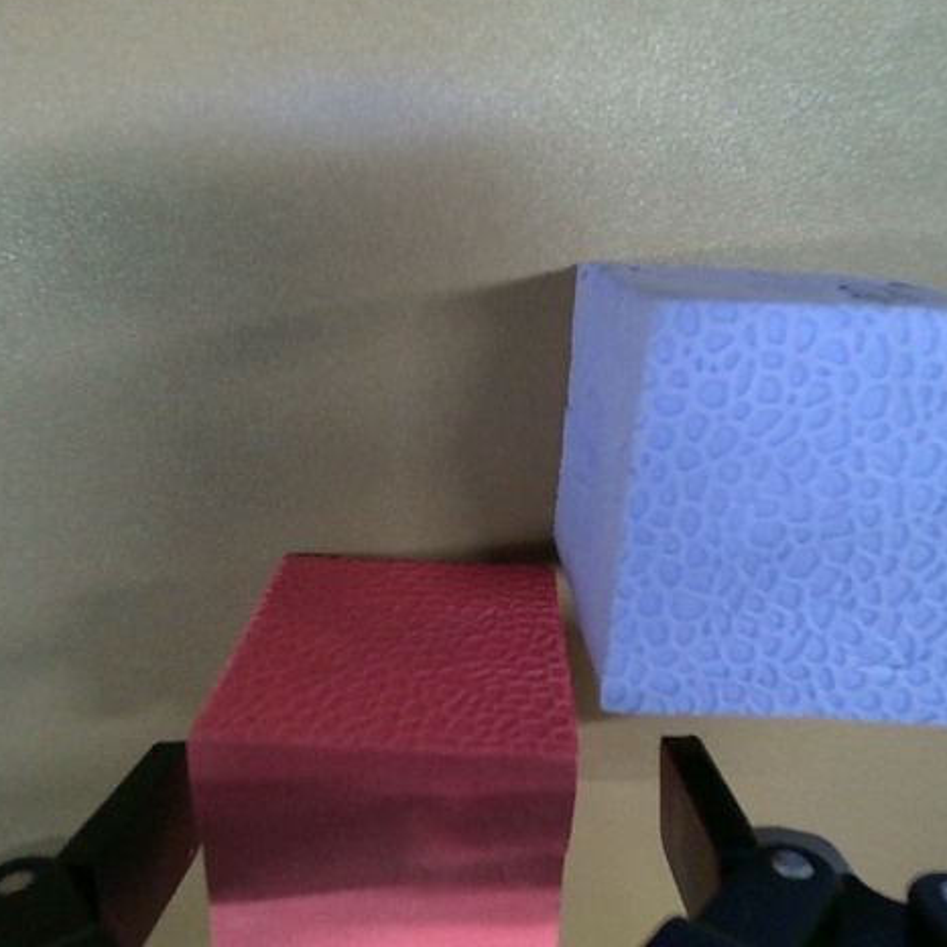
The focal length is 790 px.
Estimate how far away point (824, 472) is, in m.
0.099
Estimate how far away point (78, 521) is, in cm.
17.0
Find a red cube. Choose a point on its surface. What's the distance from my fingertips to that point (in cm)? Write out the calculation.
Where the fingertips would meet: at (430, 748), depth ≈ 16.4 cm
Red cube: at (387, 744), depth ≈ 11.5 cm
Forward = object depth - fingertip depth = 11.5 - 16.4 = -4.9 cm
Right of the fingertips ≈ -0.3 cm
Down from the fingertips ≈ -1.8 cm
Total distance = sqrt(forward^2 + right^2 + down^2) = sqrt((-4.9)^2 + (-0.3)^2 + (-1.8)^2) = 5.2 cm
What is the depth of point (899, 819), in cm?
19.5
